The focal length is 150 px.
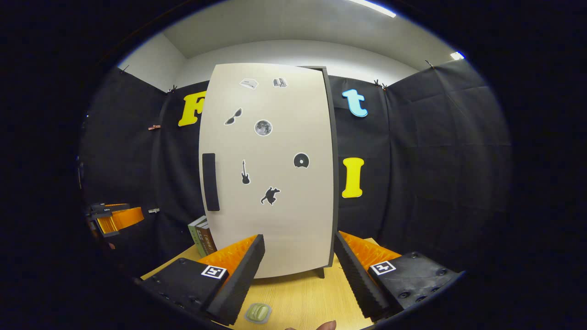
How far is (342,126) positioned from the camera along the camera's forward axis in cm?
101.3

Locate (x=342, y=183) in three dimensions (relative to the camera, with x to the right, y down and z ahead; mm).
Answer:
(354, 122, 1037)

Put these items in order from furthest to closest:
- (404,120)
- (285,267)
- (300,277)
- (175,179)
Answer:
(404,120) > (175,179) > (300,277) > (285,267)

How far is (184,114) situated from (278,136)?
0.787 m

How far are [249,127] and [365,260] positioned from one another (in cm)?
36.0

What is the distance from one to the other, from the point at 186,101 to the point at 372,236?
198.8 centimetres

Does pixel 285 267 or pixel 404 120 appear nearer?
pixel 285 267

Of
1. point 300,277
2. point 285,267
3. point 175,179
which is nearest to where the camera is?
point 285,267

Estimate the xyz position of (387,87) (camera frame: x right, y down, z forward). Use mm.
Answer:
(882, -877, 991)

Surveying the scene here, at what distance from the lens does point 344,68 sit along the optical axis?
3.340ft

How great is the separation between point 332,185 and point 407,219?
101.5cm

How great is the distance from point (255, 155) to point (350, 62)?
151.5 cm

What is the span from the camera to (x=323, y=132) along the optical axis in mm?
408

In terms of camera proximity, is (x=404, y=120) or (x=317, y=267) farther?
(x=404, y=120)

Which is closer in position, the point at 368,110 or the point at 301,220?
the point at 301,220

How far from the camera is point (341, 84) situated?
1010mm

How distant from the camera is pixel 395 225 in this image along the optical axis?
3.263ft

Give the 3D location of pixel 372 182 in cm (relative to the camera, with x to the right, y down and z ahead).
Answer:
(64.1, 12.8, 108.8)

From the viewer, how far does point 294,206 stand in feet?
1.285

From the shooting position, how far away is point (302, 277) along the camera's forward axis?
18.27 inches

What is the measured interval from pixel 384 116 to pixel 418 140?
1.368 ft

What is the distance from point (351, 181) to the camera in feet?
3.448

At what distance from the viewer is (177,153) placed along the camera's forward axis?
668 millimetres
